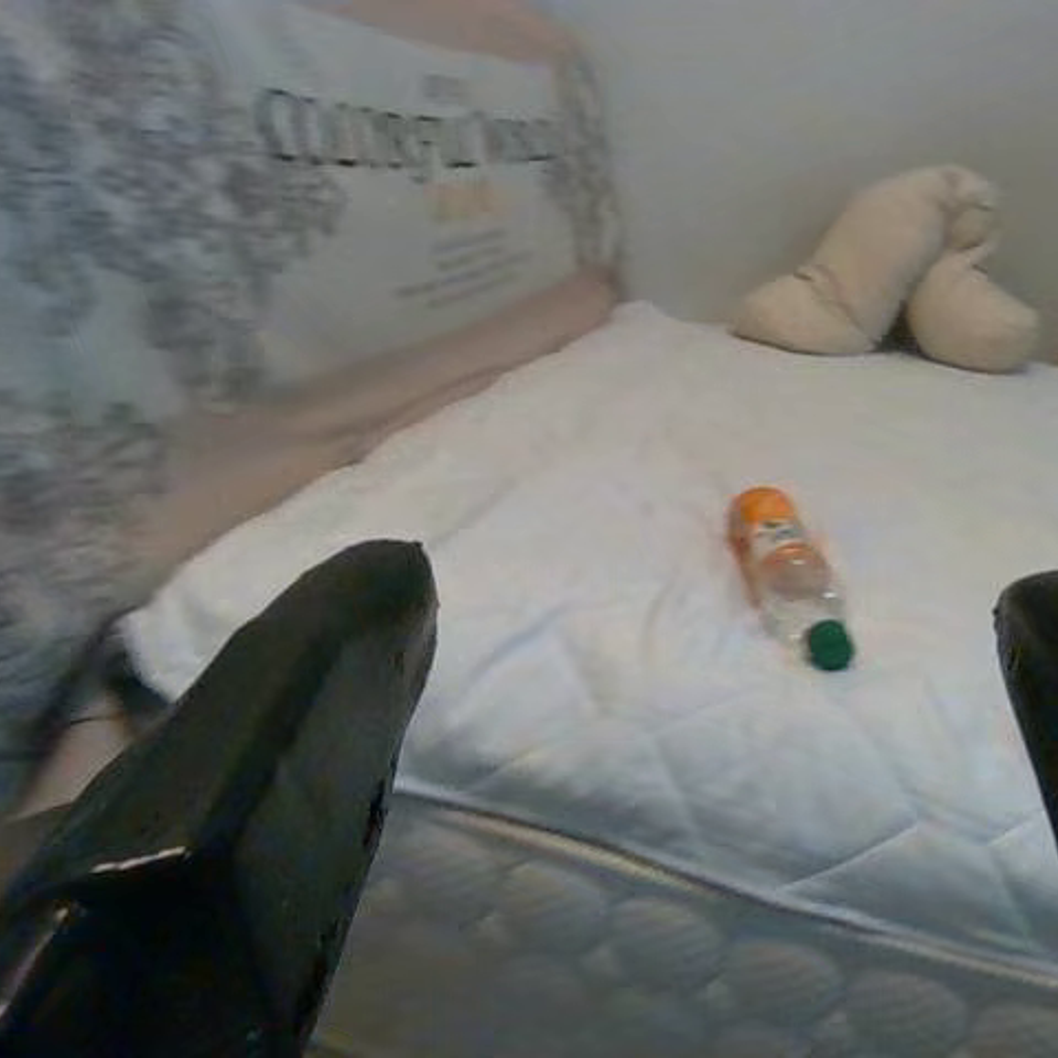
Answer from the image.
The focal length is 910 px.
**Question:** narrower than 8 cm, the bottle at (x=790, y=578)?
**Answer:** yes

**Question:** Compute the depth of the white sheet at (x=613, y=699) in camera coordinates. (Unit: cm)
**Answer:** 54.5 cm

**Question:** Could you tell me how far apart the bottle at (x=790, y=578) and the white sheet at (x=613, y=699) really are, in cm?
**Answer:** 15.9 cm

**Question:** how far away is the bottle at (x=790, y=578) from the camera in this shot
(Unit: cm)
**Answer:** 62.6 cm

